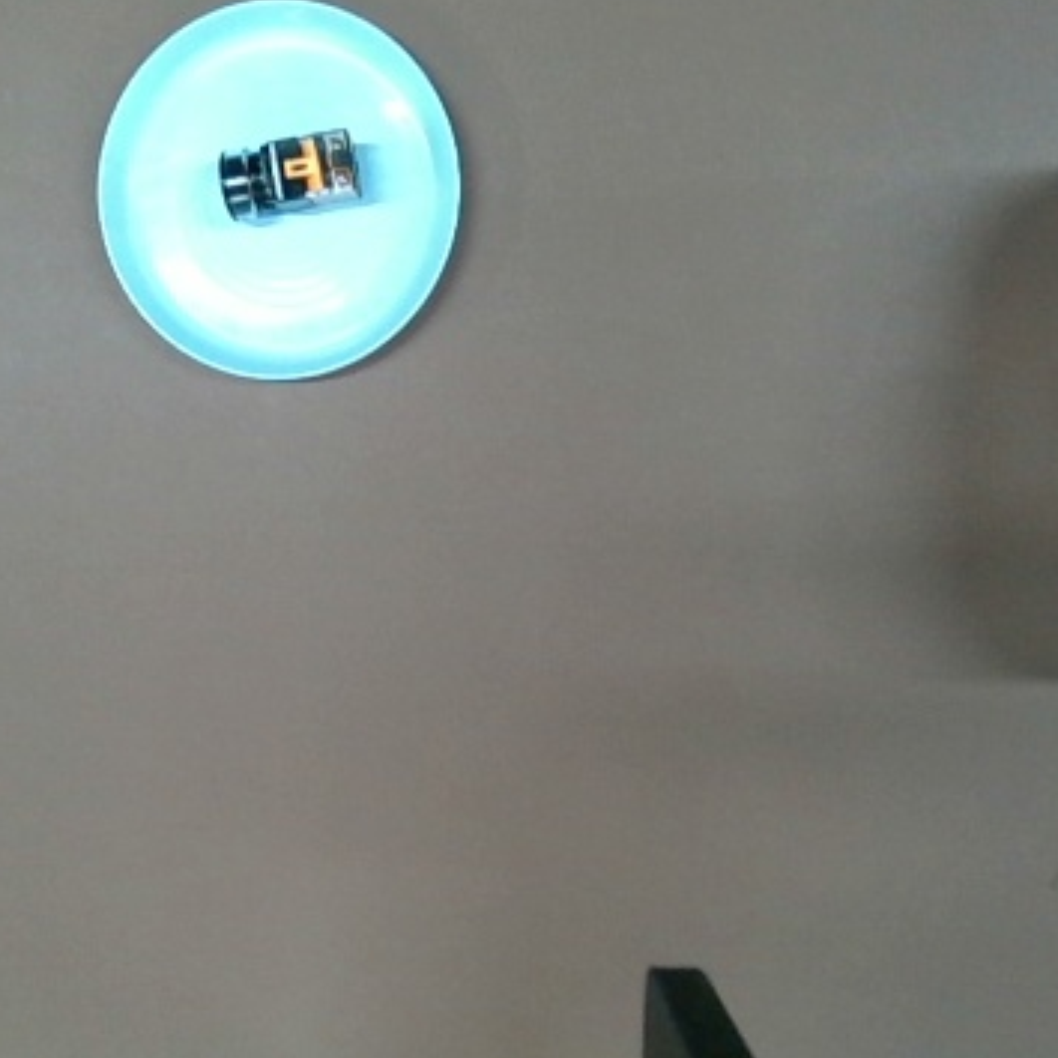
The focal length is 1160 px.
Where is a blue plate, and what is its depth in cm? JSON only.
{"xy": [291, 297], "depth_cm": 60.4}
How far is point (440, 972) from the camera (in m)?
0.664
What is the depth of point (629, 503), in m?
0.610
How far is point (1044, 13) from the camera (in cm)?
55.2
